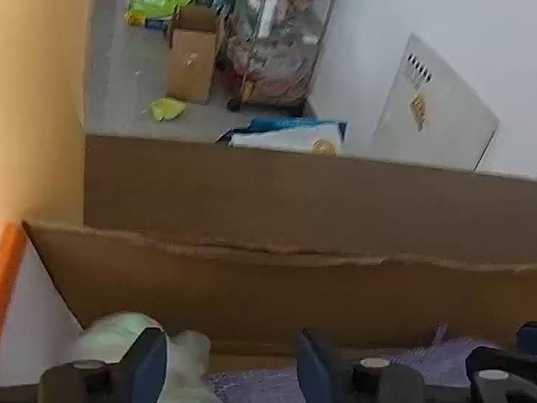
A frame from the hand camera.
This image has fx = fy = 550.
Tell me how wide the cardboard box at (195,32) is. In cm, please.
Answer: About 16.3 cm across.
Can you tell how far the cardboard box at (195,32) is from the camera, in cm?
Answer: Looks like 186.8 cm.
